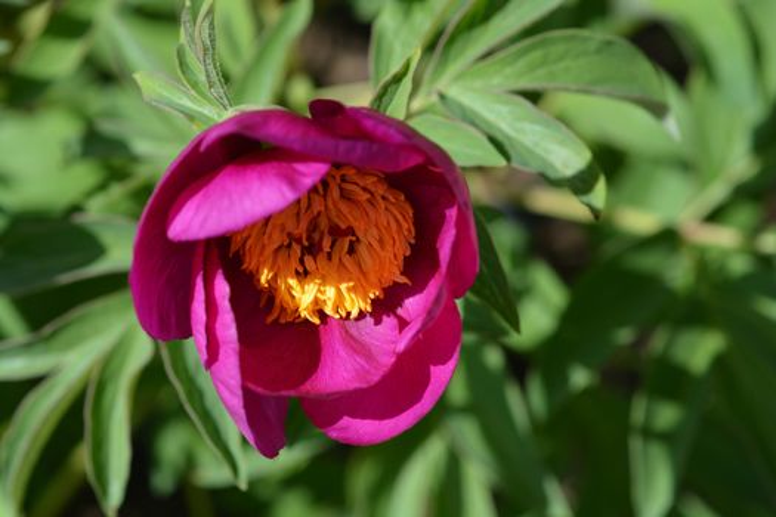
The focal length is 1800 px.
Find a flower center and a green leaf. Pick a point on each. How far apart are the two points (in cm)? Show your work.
Flower center: pixel (330, 247), depth ≈ 45.1 cm
Green leaf: pixel (571, 68), depth ≈ 47.4 cm
Gap across the image ≈ 7.9 cm
Depth gap = 47.4 − 45.1 = 2.3 cm
Total distance = √(gap across the image² + depth gap²) = √(7.9² + 2.3²) = 8.2 cm
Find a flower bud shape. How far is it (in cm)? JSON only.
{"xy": [311, 269], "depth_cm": 44.8}
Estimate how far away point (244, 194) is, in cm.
39.9
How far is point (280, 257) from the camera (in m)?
0.447
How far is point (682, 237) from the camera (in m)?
0.597
